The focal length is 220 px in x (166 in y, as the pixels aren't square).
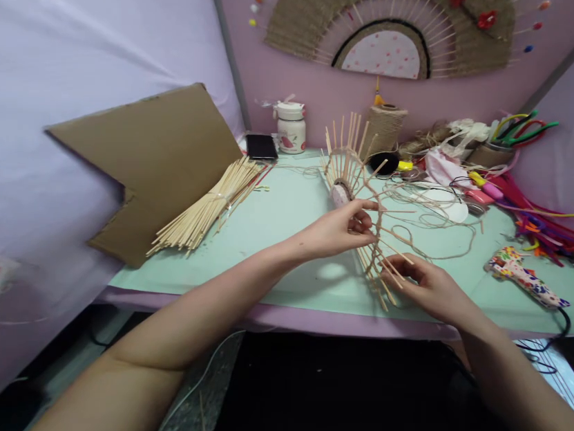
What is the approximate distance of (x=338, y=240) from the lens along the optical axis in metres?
0.246

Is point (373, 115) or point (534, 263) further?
point (373, 115)

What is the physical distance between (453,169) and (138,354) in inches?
27.86

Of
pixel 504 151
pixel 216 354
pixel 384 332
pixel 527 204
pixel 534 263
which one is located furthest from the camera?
pixel 216 354

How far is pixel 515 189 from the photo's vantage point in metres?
0.441

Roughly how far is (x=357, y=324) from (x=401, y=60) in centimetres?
69.0

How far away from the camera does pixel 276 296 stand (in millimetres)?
344

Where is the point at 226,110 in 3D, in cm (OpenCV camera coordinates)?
(-14.7, -35.1, 56.4)

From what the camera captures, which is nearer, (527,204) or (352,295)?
(352,295)

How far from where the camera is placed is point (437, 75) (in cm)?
43.0

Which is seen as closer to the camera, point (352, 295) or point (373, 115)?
point (352, 295)

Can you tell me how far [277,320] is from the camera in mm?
327

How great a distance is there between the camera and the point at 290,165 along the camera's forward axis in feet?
1.992

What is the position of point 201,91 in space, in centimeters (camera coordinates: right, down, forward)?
(-16.4, -32.1, 44.7)

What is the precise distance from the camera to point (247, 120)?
67.3 cm

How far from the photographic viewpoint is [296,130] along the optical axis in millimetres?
603

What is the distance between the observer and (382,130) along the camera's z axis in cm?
50.1

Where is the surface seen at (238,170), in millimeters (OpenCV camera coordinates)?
(-109, -140, 533)

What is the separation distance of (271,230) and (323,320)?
21.5 cm

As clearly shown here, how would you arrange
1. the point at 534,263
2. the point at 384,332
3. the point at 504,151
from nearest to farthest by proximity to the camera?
1. the point at 384,332
2. the point at 534,263
3. the point at 504,151

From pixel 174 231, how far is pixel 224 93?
45.1 cm

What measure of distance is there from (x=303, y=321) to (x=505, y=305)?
31.9 centimetres

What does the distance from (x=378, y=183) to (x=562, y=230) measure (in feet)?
1.269
